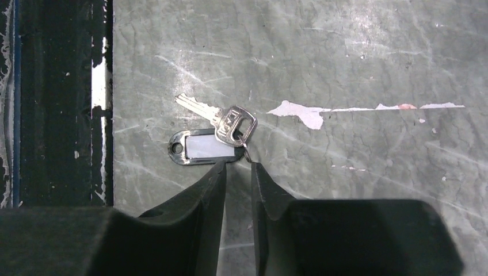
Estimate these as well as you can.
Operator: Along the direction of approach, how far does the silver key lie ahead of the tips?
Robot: The remaining forward travel before the fingers are even with the silver key is 1 inch.
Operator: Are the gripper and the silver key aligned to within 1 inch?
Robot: Yes.
